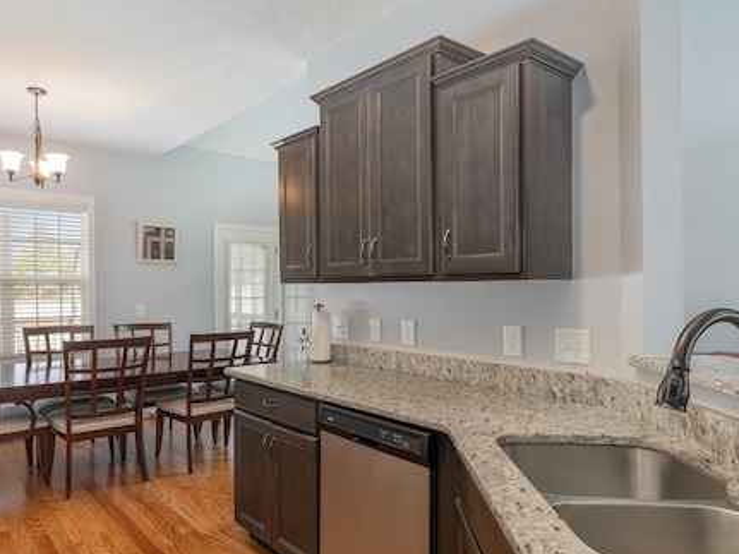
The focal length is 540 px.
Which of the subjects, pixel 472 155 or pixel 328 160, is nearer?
pixel 472 155

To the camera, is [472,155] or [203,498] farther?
[203,498]

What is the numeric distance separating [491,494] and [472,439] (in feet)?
1.18

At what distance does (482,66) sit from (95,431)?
299cm

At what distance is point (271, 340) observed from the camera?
4270mm

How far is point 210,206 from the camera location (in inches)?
222

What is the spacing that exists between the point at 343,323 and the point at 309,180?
0.80 m

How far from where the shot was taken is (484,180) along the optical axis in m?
1.90

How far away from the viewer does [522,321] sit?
2.17m

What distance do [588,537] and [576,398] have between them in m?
0.81

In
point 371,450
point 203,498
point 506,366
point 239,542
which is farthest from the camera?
point 203,498

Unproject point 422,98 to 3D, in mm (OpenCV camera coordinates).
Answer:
(194, -670, 2095)

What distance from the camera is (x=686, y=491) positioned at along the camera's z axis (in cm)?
136

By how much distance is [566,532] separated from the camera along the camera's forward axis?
926mm

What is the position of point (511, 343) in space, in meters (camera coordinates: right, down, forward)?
(0.56, 0.27, 2.17)

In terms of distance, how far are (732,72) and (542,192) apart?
197 cm

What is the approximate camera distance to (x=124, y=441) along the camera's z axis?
3.54 m

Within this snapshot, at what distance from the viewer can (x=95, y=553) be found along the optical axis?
242 cm

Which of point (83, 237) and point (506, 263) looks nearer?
point (506, 263)

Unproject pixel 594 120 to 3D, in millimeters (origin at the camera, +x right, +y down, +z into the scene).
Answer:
(778, -540, 1981)

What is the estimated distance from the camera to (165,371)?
11.8 feet

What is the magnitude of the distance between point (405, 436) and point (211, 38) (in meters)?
2.42

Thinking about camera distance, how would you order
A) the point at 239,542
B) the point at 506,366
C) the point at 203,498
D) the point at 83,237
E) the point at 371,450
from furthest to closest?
the point at 83,237 → the point at 203,498 → the point at 239,542 → the point at 506,366 → the point at 371,450
